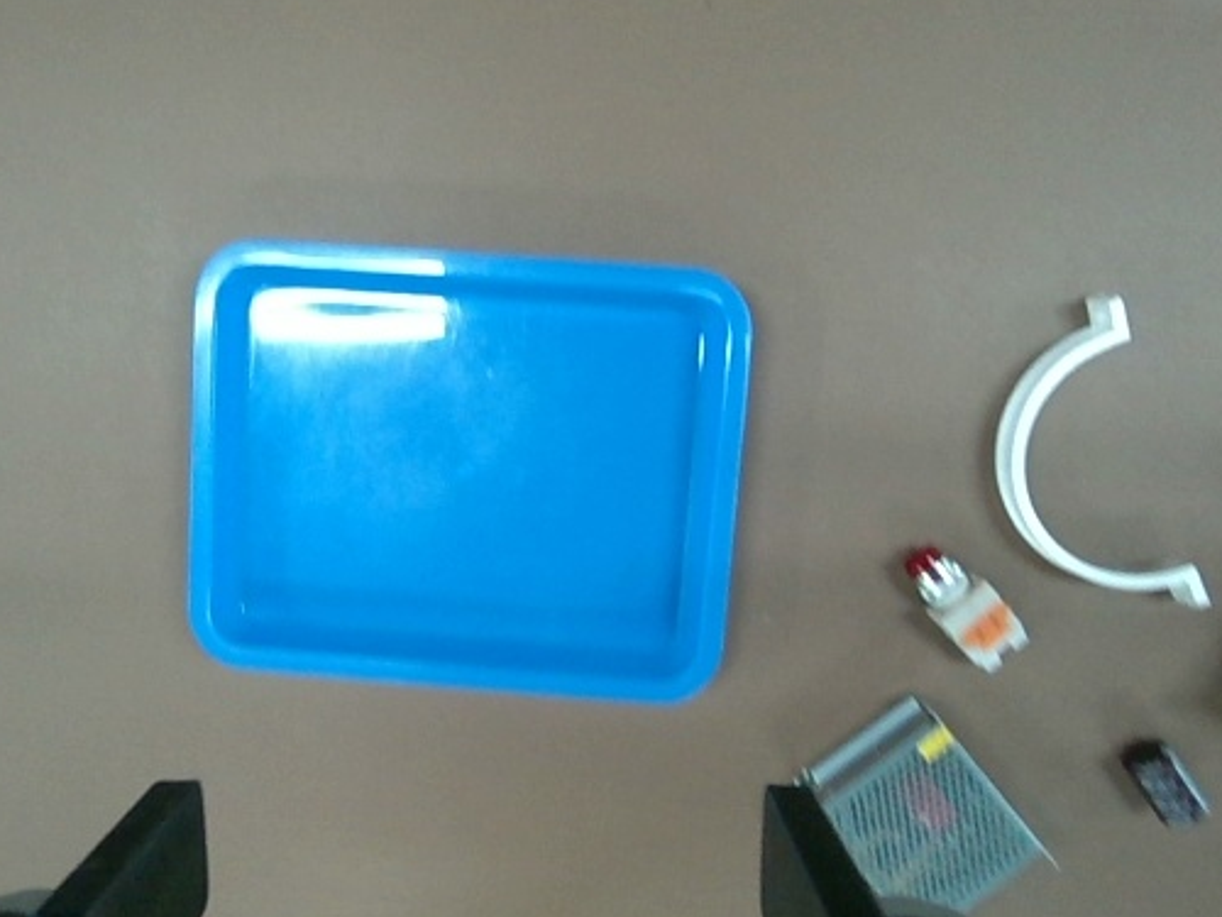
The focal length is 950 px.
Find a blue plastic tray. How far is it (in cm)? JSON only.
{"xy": [468, 458], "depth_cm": 60.3}
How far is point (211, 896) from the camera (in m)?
0.647
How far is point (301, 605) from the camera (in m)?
0.618
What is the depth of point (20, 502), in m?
0.618
